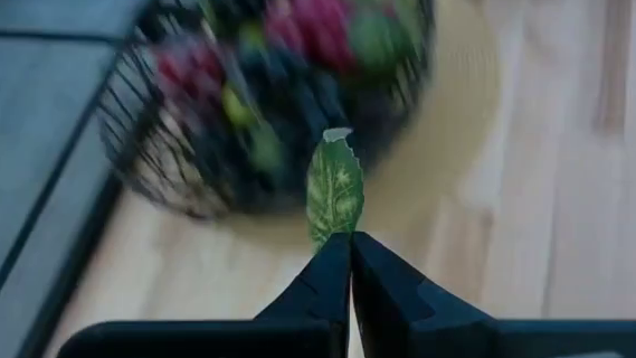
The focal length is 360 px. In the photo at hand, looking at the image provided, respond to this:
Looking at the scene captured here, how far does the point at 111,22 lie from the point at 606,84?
2359mm

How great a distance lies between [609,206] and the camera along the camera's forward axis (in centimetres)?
28.5

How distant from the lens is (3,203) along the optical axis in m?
1.714

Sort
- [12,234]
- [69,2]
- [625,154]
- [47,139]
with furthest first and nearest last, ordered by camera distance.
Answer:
[69,2]
[47,139]
[12,234]
[625,154]

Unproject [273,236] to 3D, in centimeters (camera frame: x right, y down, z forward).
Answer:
(-4.4, 5.6, 35.4)

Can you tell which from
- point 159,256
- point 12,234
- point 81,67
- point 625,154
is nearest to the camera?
point 625,154

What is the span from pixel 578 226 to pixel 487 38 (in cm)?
20.2

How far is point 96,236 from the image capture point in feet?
1.347

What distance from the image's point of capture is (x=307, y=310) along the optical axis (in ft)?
0.201

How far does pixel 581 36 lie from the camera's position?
34.4 centimetres

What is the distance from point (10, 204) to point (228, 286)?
1937 millimetres

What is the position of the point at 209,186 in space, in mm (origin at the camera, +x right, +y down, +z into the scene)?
(-97, 7, 322)

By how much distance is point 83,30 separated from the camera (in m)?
2.075

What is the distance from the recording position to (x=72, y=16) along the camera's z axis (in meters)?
2.171

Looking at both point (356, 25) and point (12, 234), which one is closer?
point (356, 25)

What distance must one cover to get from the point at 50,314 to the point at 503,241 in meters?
0.459

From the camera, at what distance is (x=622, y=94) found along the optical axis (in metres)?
0.314

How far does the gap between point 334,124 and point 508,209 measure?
0.166 m

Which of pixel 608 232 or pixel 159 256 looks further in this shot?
pixel 159 256

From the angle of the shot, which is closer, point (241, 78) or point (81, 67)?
point (241, 78)

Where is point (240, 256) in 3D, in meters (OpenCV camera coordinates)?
(-0.076, 0.077, 0.356)

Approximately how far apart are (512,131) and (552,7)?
14.6cm

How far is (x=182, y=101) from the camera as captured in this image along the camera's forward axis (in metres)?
0.334
